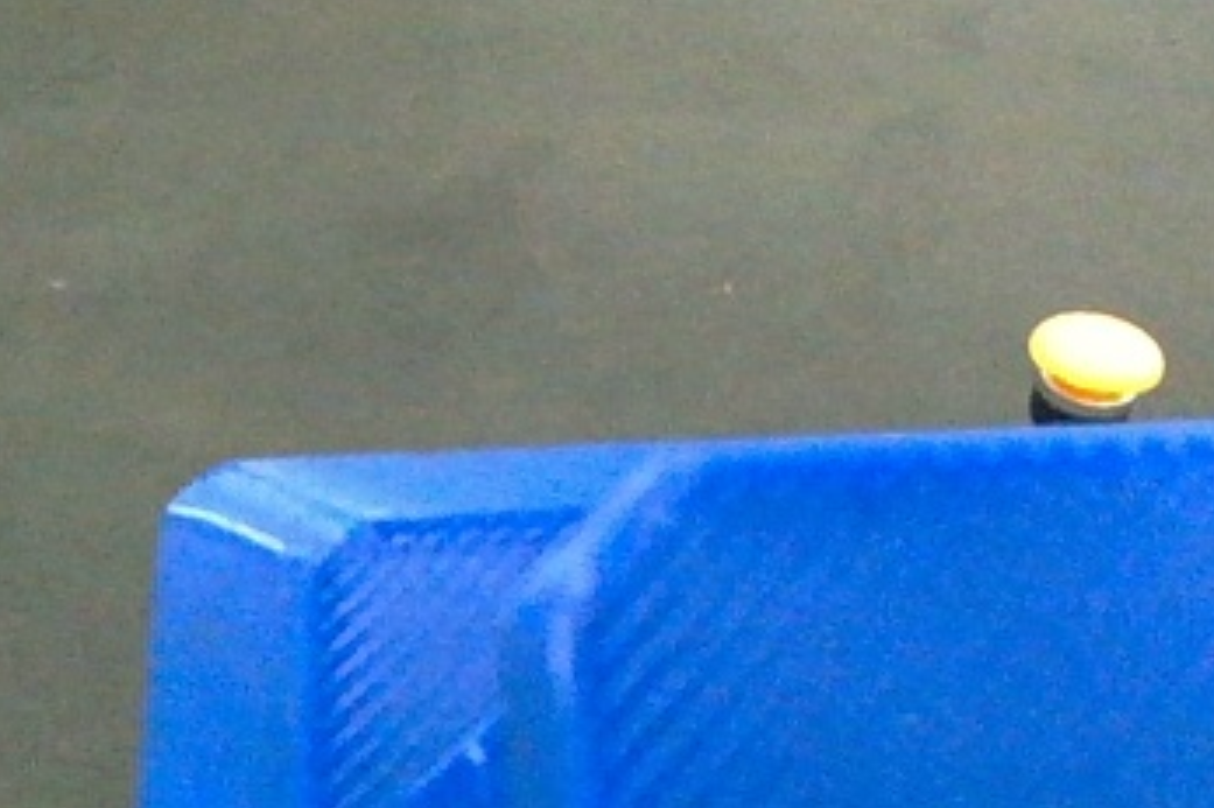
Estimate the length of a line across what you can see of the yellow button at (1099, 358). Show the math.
Physical size ≈ 3.8 cm
Edge pixels: (1033, 358), (1163, 358)
Apparent size = 1163 − 1033 = 130 px
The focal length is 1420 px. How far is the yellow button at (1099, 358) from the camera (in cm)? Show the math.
Depth = focal length × physical size ÷ apparent size = 1420 × 3.8 ÷ 130 = 41.5 cm
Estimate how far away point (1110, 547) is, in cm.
7.2
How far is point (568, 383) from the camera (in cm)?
55.4
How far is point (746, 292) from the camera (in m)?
0.613
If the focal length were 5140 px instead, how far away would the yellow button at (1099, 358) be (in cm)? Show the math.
Depth = focal length × physical size ÷ apparent size = 5140 × 3.8 ÷ 130 = 150.2 cm
